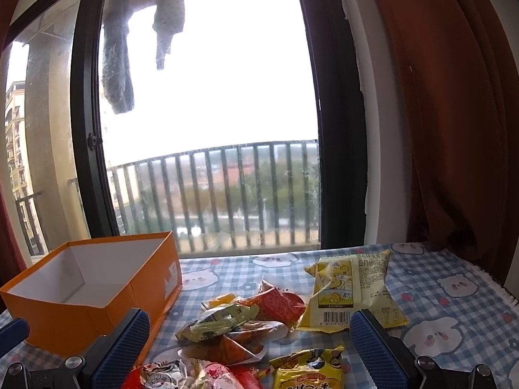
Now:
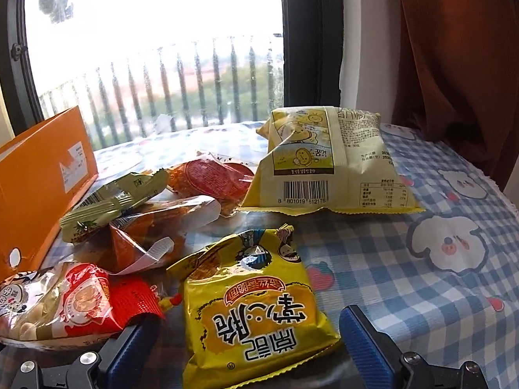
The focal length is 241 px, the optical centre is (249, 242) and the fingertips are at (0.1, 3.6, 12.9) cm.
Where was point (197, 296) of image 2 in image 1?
[282, 376]
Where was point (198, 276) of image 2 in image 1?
[285, 367]
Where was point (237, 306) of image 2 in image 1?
[300, 385]
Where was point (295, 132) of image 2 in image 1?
[331, 282]
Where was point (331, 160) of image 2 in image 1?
[352, 299]
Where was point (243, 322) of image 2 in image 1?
out of view
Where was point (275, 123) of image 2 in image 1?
[319, 273]
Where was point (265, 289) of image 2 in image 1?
[316, 379]
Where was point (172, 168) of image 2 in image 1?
[251, 298]
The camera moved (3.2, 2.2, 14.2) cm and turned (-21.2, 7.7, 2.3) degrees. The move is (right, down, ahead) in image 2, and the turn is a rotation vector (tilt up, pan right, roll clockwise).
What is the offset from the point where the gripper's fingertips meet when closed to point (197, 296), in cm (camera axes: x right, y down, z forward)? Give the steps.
Match in image 1: (282, 376)
Lens distortion: too large to triangulate
Depth ≈ 12.6 cm
Right of the camera = (x - centre x) × depth / focal length = (197 - 249) × 12.6 / 241 = -2.7 cm
Down from the camera = (y - centre y) × depth / focal length = (296 - 242) × 12.6 / 241 = 2.8 cm
Offset = (right, down, depth) - fingertips = (-2.7, 2.8, 12.6) - (0.1, 3.6, 12.9) = (-2.8, -0.8, -0.3) cm
Between the fingers? maybe
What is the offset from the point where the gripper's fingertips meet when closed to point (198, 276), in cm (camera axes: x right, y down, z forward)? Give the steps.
Match in image 1: (285, 367)
Lens distortion: too large to triangulate
Depth ≈ 13.6 cm
Right of the camera = (x - centre x) × depth / focal length = (198 - 249) × 13.6 / 241 = -2.9 cm
Down from the camera = (y - centre y) × depth / focal length = (276 - 242) × 13.6 / 241 = 1.9 cm
Offset = (right, down, depth) - fingertips = (-2.9, 1.9, 13.6) - (0.1, 3.6, 12.9) = (-3.0, -1.7, 0.7) cm
Between the fingers? maybe
